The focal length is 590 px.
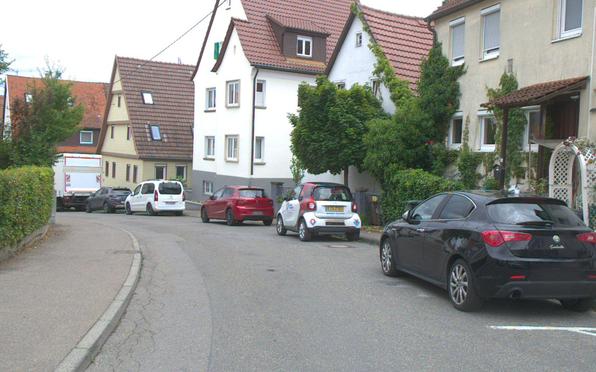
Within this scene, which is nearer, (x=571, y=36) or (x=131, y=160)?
(x=571, y=36)

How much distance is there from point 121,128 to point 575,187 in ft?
124

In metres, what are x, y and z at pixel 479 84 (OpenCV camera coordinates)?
(5.10, -2.73, 16.37)

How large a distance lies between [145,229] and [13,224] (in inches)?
385

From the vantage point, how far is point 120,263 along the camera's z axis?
33.0 ft

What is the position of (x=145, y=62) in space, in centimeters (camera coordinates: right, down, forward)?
(-1141, -884, 4425)

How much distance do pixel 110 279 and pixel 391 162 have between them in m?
11.2

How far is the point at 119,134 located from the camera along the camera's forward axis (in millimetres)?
44203

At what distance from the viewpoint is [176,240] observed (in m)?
15.6

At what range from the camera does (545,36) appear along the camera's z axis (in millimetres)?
13702

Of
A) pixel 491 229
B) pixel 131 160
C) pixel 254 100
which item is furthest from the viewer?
pixel 131 160

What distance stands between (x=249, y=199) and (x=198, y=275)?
1211cm

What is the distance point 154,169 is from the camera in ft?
133

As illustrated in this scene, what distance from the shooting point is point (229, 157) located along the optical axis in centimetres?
3282

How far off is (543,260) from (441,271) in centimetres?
161

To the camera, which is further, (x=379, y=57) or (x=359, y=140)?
(x=379, y=57)

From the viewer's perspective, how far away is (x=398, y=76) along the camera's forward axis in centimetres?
2219

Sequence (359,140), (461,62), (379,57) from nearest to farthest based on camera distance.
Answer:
(461,62), (359,140), (379,57)

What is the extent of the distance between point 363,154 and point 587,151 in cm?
1134

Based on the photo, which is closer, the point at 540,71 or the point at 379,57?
the point at 540,71

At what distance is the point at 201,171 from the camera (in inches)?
1479

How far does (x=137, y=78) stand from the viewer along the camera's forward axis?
43120mm

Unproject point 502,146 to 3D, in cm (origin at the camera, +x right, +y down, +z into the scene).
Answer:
(541, -99, 1545)
